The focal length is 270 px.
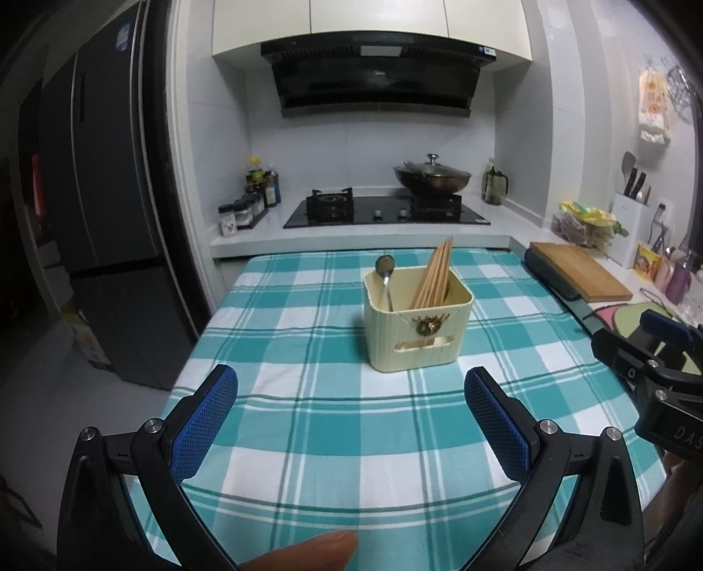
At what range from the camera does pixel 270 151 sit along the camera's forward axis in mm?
1183

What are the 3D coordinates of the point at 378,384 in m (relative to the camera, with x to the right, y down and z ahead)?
(0.045, 0.146, 0.409)

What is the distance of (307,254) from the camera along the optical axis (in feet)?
2.682

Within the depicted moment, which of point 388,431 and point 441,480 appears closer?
point 441,480

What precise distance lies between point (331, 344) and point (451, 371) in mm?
220

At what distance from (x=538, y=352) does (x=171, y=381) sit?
1.522 m

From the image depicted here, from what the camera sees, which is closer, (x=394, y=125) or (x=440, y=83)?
(x=440, y=83)

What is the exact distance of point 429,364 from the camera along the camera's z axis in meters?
0.428

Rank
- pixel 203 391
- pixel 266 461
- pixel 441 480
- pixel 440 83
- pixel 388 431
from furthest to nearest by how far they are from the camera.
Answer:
pixel 440 83
pixel 388 431
pixel 266 461
pixel 441 480
pixel 203 391

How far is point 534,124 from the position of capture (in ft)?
2.478

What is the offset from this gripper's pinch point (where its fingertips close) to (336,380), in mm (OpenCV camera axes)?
(-20, 109, 289)

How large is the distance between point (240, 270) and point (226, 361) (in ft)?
1.640

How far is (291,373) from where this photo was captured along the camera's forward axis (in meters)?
0.435

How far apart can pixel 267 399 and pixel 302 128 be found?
121.0 centimetres

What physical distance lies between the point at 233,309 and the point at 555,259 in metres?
0.843

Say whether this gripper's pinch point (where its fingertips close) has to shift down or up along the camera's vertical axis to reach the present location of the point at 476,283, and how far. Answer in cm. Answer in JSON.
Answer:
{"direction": "up", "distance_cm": 5.3}

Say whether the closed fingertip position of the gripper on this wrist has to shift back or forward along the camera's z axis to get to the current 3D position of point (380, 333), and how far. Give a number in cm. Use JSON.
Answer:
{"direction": "forward", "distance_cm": 25.6}

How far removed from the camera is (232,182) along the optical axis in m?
0.991

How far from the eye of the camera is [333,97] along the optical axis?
0.960m

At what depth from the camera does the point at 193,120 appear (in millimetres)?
630

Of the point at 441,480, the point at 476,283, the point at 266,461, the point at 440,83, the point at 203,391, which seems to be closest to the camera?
the point at 203,391

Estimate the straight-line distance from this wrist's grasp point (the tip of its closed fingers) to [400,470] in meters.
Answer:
0.251

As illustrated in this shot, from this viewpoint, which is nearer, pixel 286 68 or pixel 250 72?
pixel 286 68

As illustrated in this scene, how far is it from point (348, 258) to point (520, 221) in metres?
0.754

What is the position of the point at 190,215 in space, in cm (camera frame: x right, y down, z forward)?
(-48.5, -23.0, 70.8)

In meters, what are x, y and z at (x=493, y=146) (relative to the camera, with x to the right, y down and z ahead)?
(0.756, -0.759, 1.131)

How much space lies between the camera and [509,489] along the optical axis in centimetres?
22.8
